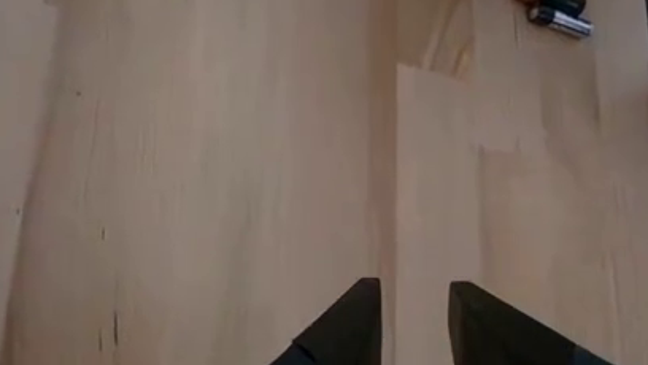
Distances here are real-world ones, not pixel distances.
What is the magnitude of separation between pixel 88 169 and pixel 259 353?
8.9 cm

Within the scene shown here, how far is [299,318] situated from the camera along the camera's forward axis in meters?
0.20

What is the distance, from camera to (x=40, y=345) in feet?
0.55

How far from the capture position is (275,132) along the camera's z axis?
0.21 m

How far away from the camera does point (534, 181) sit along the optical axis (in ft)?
0.86

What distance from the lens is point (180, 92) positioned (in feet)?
0.67

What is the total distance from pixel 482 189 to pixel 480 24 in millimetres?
92

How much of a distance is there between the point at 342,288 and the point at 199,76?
0.10 m

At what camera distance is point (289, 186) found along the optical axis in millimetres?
211

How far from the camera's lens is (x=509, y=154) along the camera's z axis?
0.852 ft

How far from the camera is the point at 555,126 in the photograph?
0.911ft

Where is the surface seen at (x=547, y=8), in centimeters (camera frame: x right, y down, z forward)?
(12.6, -9.8, 28.5)

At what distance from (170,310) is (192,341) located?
1.4cm

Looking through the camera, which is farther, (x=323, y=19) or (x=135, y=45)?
(x=323, y=19)

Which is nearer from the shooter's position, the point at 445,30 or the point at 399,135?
the point at 399,135

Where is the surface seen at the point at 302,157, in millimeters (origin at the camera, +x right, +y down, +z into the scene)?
(-8, -10, 216)

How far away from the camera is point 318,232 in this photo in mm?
211

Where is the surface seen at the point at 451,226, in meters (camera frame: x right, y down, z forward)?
(0.060, 0.021, 0.236)

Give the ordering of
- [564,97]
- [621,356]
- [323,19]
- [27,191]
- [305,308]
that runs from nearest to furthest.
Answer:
1. [27,191]
2. [305,308]
3. [323,19]
4. [621,356]
5. [564,97]

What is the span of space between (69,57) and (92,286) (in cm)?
8.1

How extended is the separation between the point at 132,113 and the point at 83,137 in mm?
19

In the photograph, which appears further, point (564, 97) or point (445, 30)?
point (564, 97)

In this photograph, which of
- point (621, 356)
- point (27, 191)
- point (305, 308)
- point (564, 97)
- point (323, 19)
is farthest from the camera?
point (564, 97)
